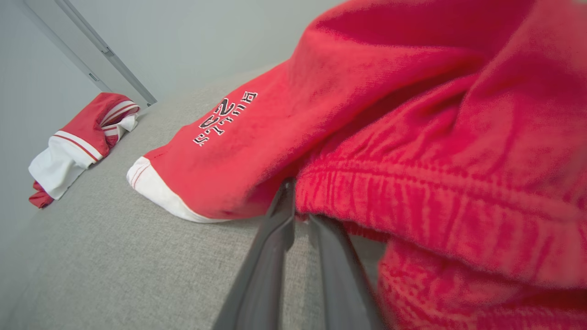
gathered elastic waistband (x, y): (435, 206)
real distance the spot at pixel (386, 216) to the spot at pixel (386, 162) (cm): 1.6
